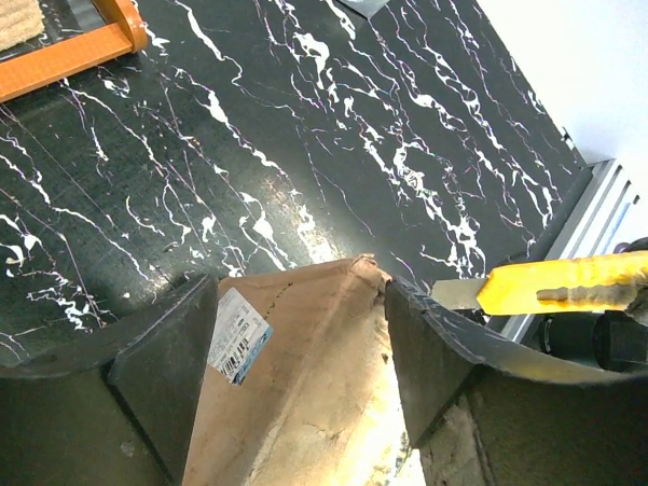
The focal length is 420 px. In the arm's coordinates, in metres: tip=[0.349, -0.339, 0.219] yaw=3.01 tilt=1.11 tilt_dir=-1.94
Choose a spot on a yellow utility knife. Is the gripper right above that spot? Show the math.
Yellow utility knife: pixel (591, 283)
Spot straight below the gripper: (184, 298)
Offset right in the image ~ 0.066 m
Offset up in the image ~ 0.001 m
Image right, in the arm's axes = (cos(yaw), sin(yaw)) = (cos(3.01), sin(3.01)) = (-0.991, 0.131)
Image up, in the arm's axes = (-sin(yaw), cos(yaw)) = (-0.131, -0.991)
Move = offset right * image right + offset up * image up = 0.066 * (-0.991, 0.131) + 0.001 * (-0.131, -0.991) = (-0.066, 0.008) m
New position = tip + move = (0.349, -0.339) + (-0.066, 0.008) = (0.283, -0.331) m
Distance to move = sqrt((-0.066)**2 + 0.008**2) = 0.066 m
Lined up (within 0.02 m)? 0.066 >= 0.02, so no
